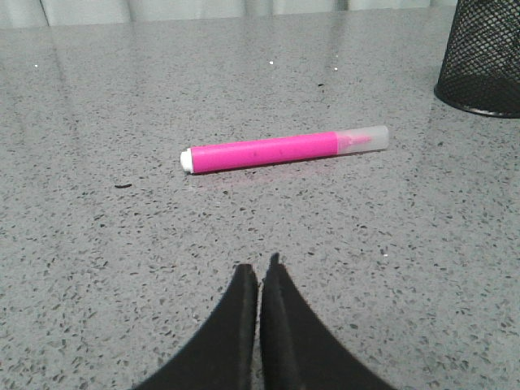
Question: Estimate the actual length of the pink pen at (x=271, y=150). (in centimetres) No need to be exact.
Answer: Approximately 13cm

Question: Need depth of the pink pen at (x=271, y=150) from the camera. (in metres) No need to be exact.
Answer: Approximately 0.24m

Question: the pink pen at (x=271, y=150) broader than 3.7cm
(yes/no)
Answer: No

